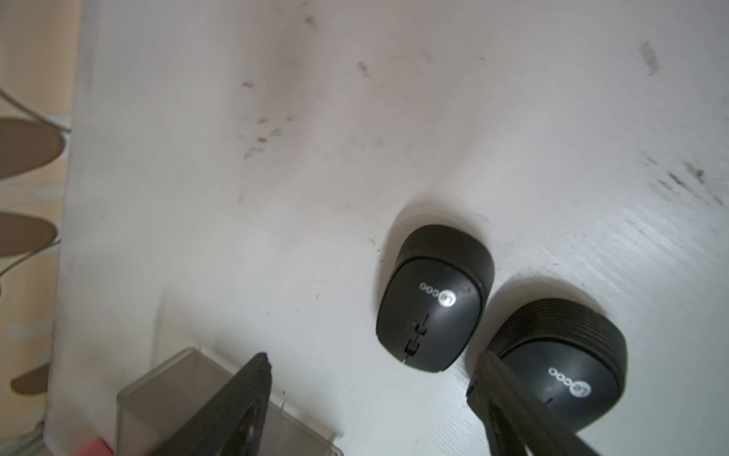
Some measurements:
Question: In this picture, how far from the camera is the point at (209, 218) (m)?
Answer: Looks like 0.228 m.

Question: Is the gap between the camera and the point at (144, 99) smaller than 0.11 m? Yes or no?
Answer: No.

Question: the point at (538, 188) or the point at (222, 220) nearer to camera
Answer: The nearer one is the point at (538, 188).

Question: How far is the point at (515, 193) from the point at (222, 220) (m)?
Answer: Looks like 0.226 m.

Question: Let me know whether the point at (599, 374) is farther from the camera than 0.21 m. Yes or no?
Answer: No.

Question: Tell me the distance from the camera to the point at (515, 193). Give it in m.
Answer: Roughly 0.147 m.

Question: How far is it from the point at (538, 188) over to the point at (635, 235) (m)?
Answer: 0.052 m or so.

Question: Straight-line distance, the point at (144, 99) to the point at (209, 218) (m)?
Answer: Roughly 0.115 m in a straight line.

